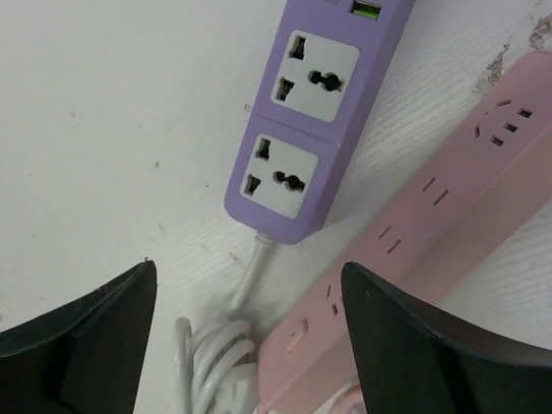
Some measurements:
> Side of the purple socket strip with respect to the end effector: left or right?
Going by the photo, right.
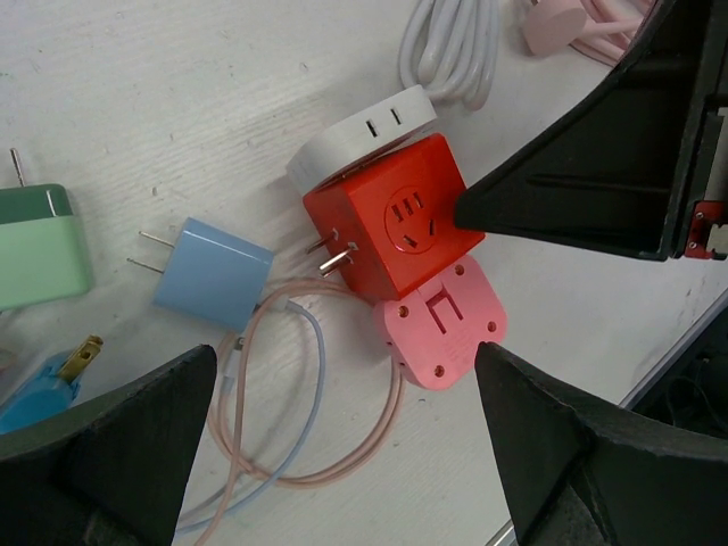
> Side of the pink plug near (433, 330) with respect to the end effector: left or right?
Going by the photo, right.
